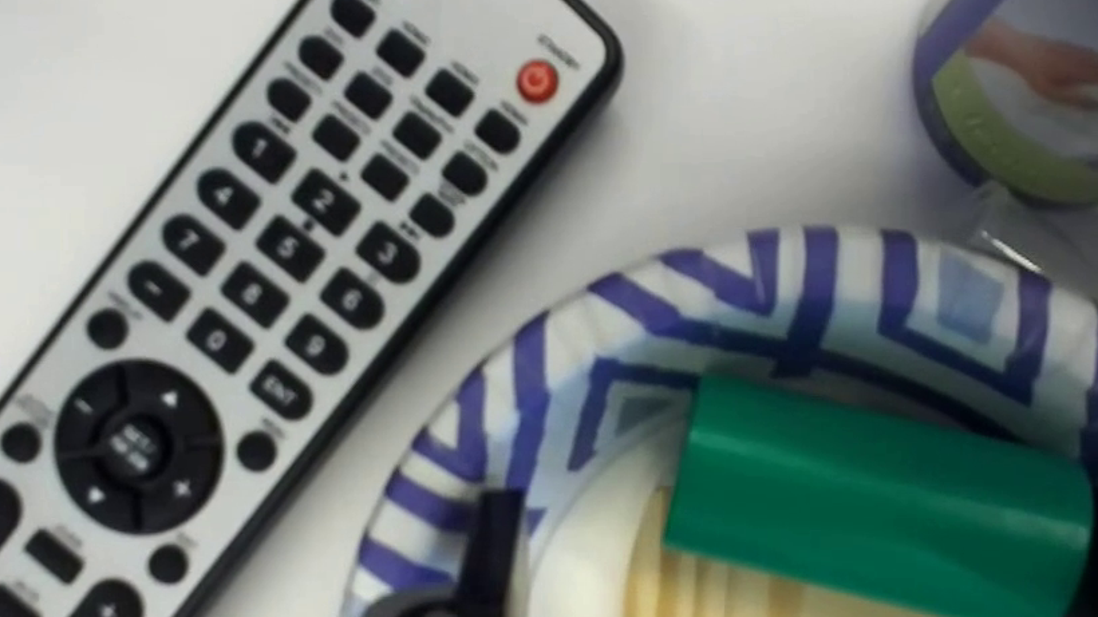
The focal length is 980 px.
Operator: If a detector's box slid from the remote onto the green cylinder at column 920, row 515 by mistake, did it slide left or right?
1. left 2. right
Robot: 2. right
Operator: If a robot asked for the leftmost of the remote and the green cylinder at column 920, row 515 picked the remote, did it make a mistake?
1. no 2. yes
Robot: 1. no
Operator: Which of the green cylinder at column 920, row 515 or the remote sits with a smaller gap to the image's upper border?
1. the remote 2. the green cylinder
Robot: 1. the remote
Operator: Trimming the image upward from its lower edge, which of the green cylinder at column 920, row 515 or the remote is the last to be trimmed off?
1. the remote 2. the green cylinder
Robot: 1. the remote
